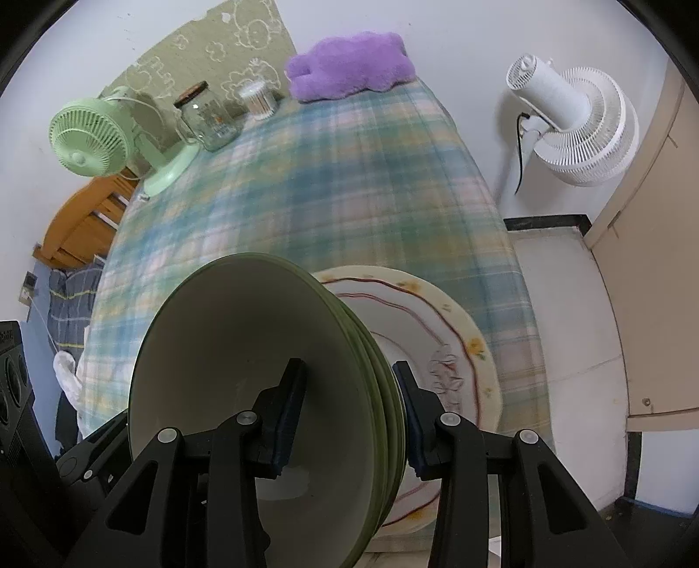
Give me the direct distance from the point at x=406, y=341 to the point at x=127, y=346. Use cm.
Approx. 39.7 cm
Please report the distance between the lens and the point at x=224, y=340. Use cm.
Approx. 12.0 cm
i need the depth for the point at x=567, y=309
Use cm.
Approx. 81.2 cm
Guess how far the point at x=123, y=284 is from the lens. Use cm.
Approx. 36.1 cm
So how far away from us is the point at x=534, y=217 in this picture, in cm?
Approx. 88.9 cm
